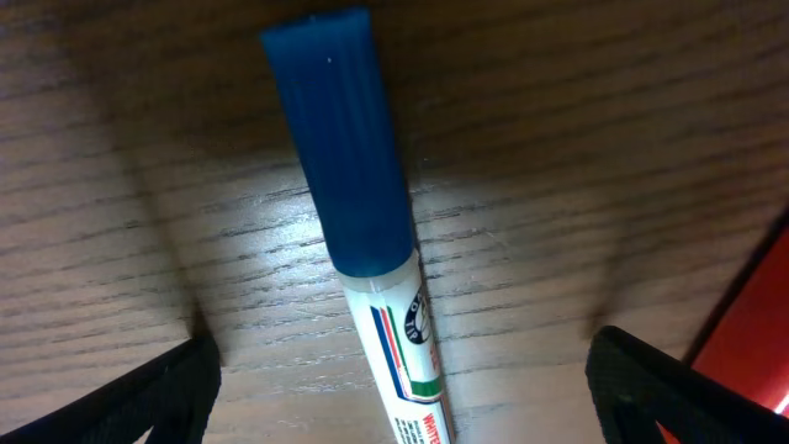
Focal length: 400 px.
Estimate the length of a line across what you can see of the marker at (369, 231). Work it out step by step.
Real size ≈ 1.5 cm
Endpoints: (325, 241), (411, 223)
Size in pixels = √((411 − 325)² + (241 − 223)²) = 88 px
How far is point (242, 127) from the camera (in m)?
0.066
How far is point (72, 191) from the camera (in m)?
0.072
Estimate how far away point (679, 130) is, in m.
0.069
